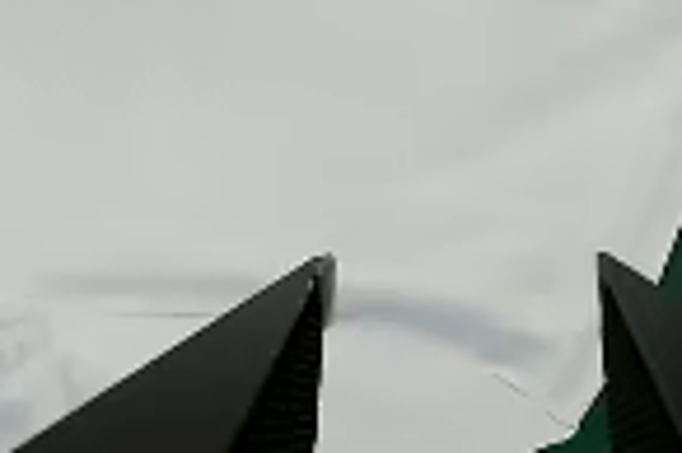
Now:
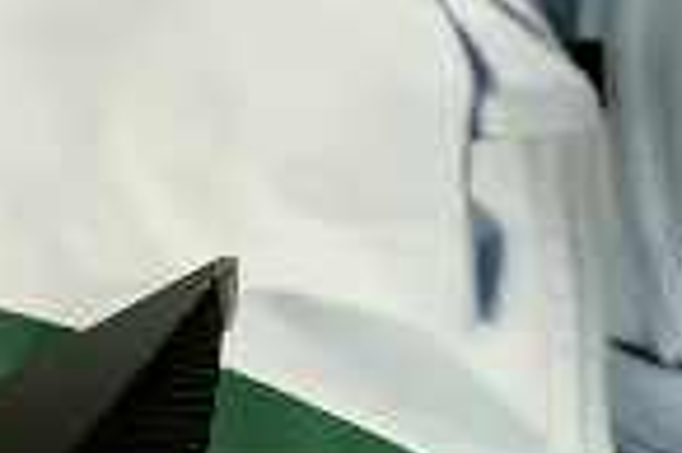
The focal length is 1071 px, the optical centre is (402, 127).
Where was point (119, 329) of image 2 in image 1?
on the gripper
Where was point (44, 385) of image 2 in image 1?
on the gripper
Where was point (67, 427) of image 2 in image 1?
on the gripper
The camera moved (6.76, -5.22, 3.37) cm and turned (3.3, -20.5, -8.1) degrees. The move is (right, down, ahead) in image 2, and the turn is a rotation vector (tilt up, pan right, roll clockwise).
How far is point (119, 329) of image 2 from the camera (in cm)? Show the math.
In image 1: it moves with the camera, so can't triangulate
Estimated depth ≈ 13.9 cm
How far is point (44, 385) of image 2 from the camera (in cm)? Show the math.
In image 1: it moves with the camera, so can't triangulate
Estimated depth ≈ 12.2 cm
